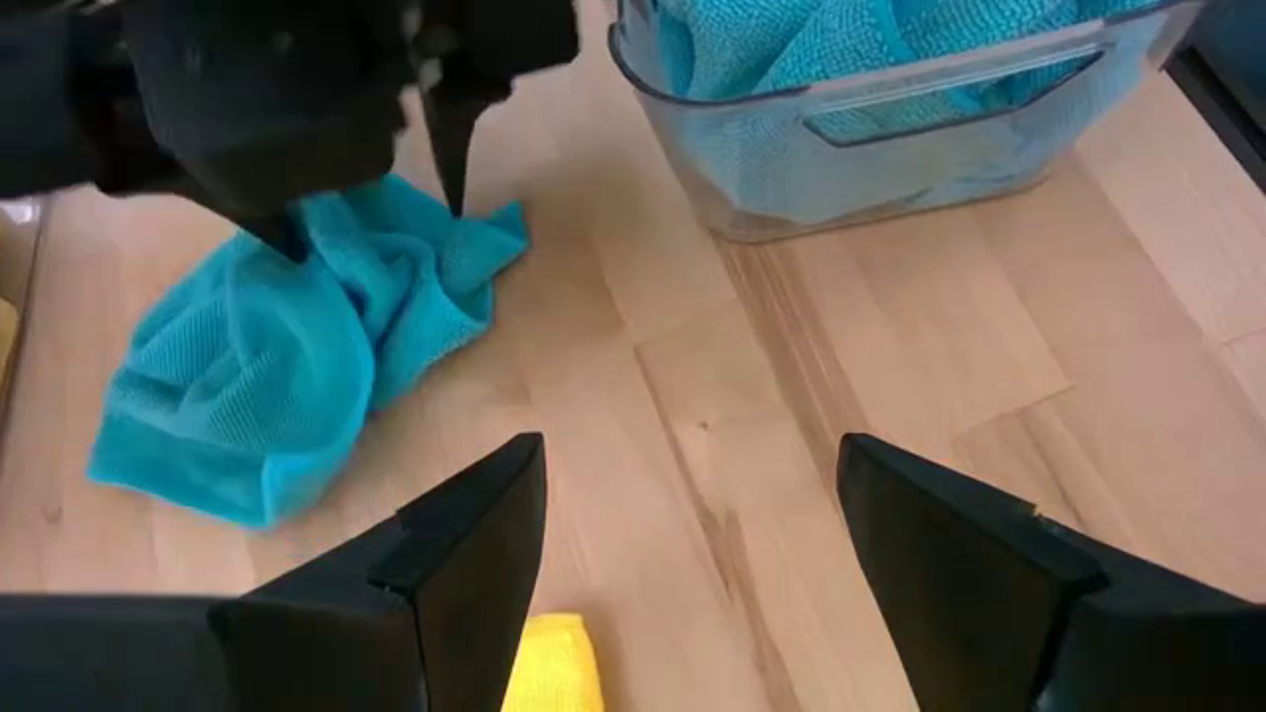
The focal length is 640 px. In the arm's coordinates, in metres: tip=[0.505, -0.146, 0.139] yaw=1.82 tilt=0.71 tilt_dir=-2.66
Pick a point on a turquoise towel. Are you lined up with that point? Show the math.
Turquoise towel: at (277, 376)
Going straight down, the gripper lands at: (738, 533)
Error right in the image: about -0.174 m
Error up in the image: about 0.059 m
Image right, in the arm's axes = (cos(yaw), sin(yaw)) = (cos(1.82), sin(1.82)) = (-0.247, 0.969)
Image up, in the arm's axes = (-sin(yaw), cos(yaw)) = (-0.969, -0.247)
Move = error right * image right + error up * image up = -0.174 * (-0.247, 0.969) + 0.059 * (-0.969, -0.247) = (-0.014, -0.183) m
New position = tip + move = (0.505, -0.146) + (-0.014, -0.183) = (0.491, -0.329) m
Length of the move = sqrt((-0.014)^2 + (-0.183)^2) = 0.184 m
Lined up (within 0.02 m)? 0.184 >= 0.02, so no
